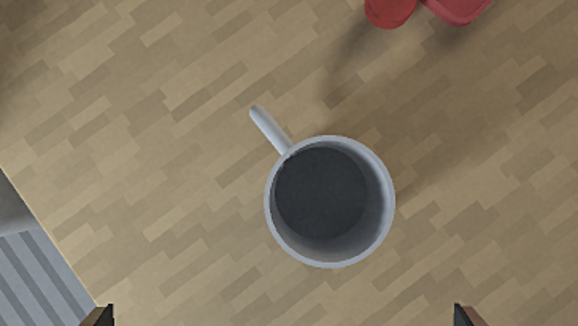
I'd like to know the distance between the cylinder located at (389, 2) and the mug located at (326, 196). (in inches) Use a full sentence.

A string stretched from the cylinder located at (389, 2) to the mug located at (326, 196) would measure 5.7 inches.

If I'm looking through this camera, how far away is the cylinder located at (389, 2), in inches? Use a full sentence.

The cylinder located at (389, 2) is at a depth of 17.3 inches.

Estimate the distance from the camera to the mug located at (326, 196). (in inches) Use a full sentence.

The camera sees the mug located at (326, 196) at a depth of 18.1 inches.

